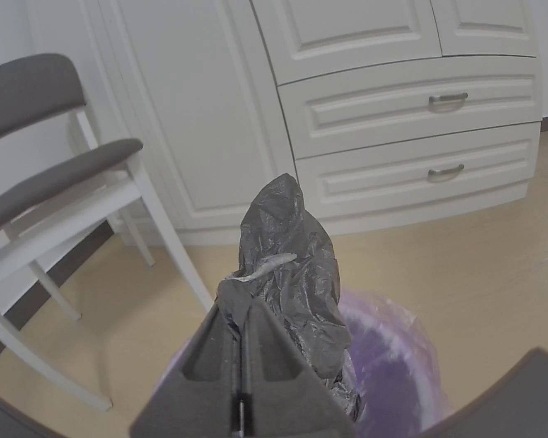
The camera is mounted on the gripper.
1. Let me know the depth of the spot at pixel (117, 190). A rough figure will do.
272 mm.
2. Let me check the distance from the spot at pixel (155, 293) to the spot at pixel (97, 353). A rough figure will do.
247 mm.
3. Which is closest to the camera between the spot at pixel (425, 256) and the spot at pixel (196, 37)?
The spot at pixel (196, 37).
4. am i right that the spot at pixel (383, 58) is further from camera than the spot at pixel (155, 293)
No.
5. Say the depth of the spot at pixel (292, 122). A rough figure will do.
470 mm.
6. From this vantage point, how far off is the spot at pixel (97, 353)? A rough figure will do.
408 mm.
